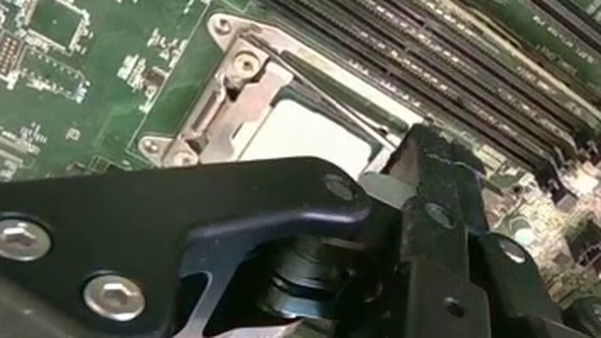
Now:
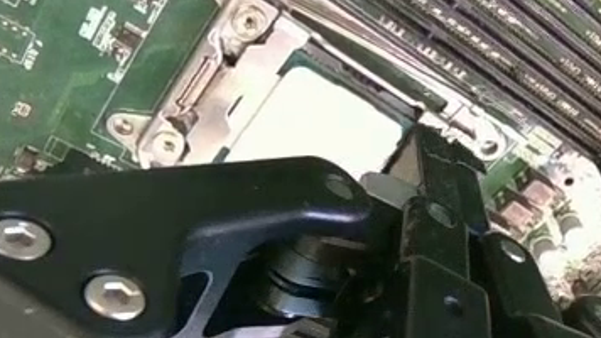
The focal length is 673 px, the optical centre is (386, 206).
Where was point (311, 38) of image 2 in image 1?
[294, 76]
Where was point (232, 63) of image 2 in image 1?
[234, 97]
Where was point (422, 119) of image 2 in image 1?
[387, 138]
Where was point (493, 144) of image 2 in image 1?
hidden
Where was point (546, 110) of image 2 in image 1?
[489, 132]
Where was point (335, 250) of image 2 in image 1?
on the gripper
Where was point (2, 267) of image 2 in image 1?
on the gripper
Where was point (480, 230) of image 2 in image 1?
on the gripper
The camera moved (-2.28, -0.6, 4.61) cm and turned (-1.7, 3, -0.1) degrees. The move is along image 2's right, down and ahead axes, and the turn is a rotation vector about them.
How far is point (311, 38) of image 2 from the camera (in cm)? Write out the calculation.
Match in image 1: (294, 76)
Lens distortion: small
Corrected for the turn = (294, 76) rotated by (1.7, -3, 0.1) degrees = (257, 54)
Disparity in x = 257 - 311 = -54 px
Pixels from centre = 257 - 386 = -129 px
Depth = (focal length × move right - pixels from centre × move ahead) / disparity = (673 × (-2.28) - (-129) × 4.61) / (-54) = (-1534.44 - (-594.69)) / (-54) = -939.75 / (-54) = 17.4 cm
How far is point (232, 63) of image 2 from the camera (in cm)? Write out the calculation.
Match in image 1: (234, 97)
Lens distortion: small
Corrected for the turn = (234, 97) rotated by (1.7, -3, 0.1) degrees = (196, 74)
Disparity in x = 196 - 232 = -36 px
Pixels from centre = 196 - 386 = -190 px
Depth = (focal length × move right - pixels from centre × move ahead) / disparity = (673 × (-2.28) - (-190) × 4.61) / (-36) = (-1534.44 - (-875.9)) / (-36) = -658.54 / (-36) = 18.3 cm
